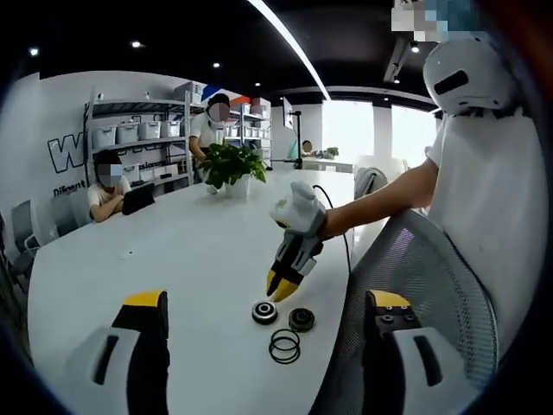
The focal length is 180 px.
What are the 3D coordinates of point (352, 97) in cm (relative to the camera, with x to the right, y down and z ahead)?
(241.2, -342.3, 442.6)

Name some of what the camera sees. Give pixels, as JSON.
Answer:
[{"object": "black rubber rings", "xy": [284, 347]}, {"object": "grey mesh chair", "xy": [415, 277]}]

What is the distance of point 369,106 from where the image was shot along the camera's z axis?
438.1 centimetres

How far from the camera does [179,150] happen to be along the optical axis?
2.75 meters

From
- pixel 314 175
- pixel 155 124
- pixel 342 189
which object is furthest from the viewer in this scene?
pixel 155 124

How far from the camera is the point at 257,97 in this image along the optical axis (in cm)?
451.9

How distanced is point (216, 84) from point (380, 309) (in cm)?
447.7

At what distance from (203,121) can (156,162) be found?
5.415 feet

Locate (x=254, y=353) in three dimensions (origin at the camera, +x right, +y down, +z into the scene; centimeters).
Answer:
(-2.7, 21.3, 20.9)

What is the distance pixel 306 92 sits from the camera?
492.9cm

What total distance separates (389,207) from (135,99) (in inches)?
104.56

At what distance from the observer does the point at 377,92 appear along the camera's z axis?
370.2cm

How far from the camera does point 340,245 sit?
0.50 metres

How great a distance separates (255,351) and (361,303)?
0.21 meters

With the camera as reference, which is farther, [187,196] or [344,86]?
[344,86]

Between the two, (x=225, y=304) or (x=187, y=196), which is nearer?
(x=225, y=304)

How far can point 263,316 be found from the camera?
0.26 metres

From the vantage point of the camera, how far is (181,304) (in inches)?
11.42
